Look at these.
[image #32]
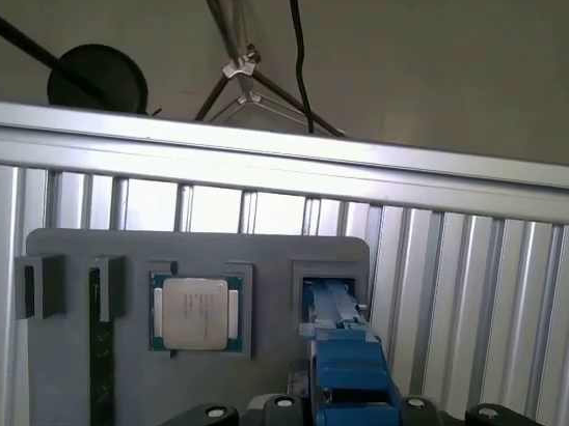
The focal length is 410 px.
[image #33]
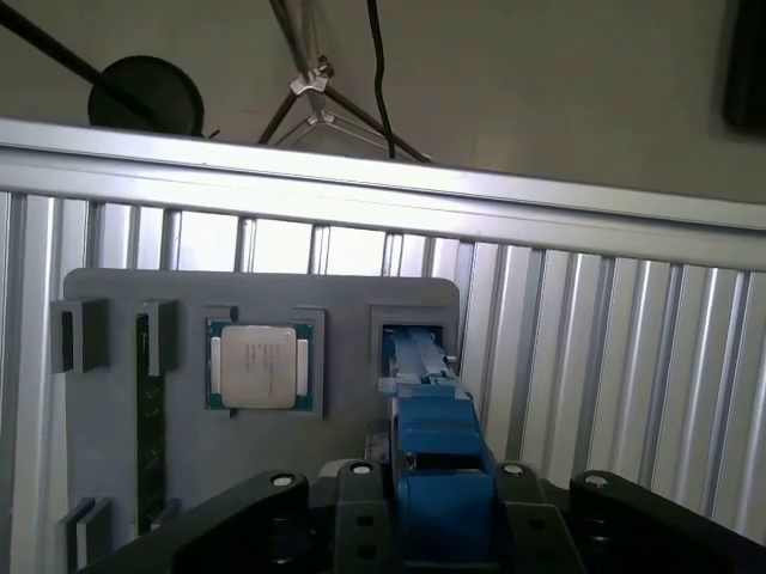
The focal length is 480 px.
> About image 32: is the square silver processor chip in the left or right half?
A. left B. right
A. left
